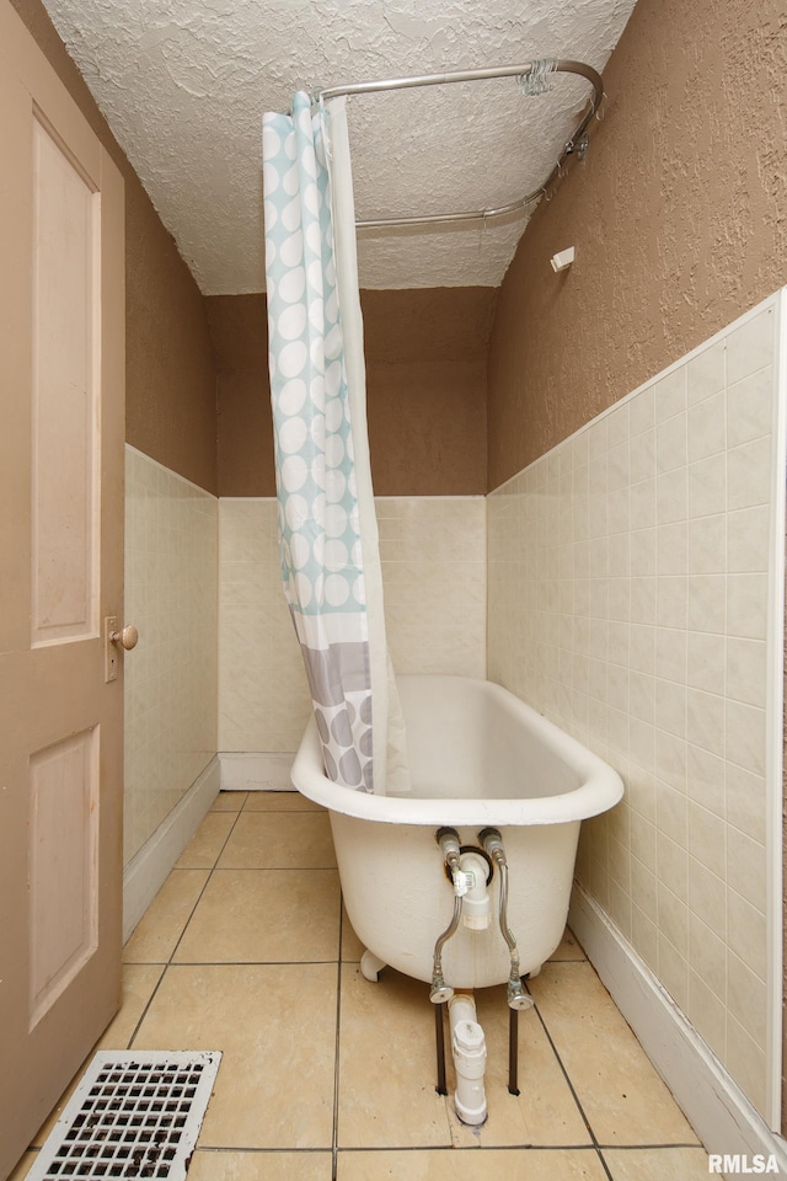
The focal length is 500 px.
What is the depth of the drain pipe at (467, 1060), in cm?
83.5
